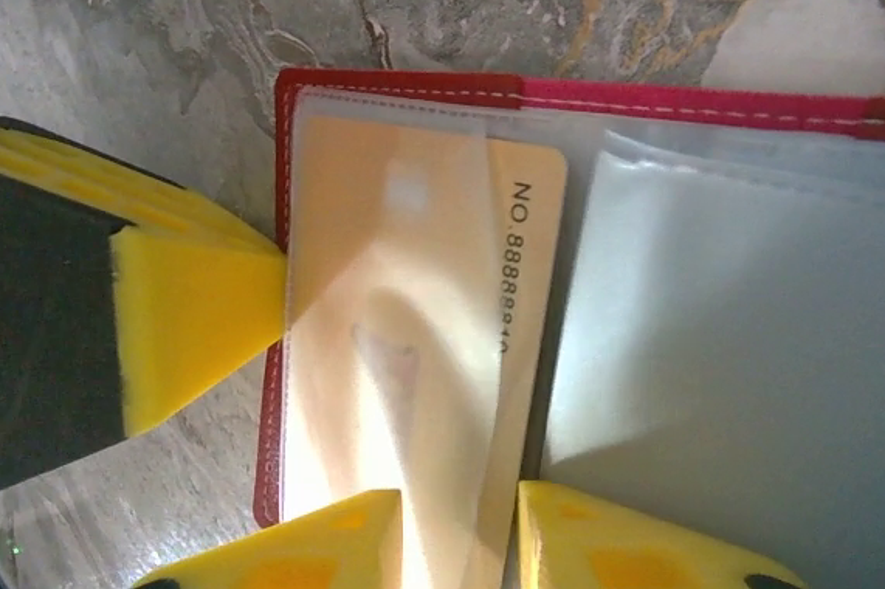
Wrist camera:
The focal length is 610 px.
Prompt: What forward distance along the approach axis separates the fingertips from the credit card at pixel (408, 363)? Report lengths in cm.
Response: 1.8

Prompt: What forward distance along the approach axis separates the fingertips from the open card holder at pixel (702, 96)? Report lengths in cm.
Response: 1.1

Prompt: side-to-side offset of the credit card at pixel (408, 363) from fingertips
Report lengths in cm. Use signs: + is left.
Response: 0.9

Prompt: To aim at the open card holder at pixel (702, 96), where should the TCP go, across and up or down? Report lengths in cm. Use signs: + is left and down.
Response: [-3.1, -6.1]

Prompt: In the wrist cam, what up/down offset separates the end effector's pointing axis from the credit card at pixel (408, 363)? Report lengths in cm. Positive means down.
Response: -1.6

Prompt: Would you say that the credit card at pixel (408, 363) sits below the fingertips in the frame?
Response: no

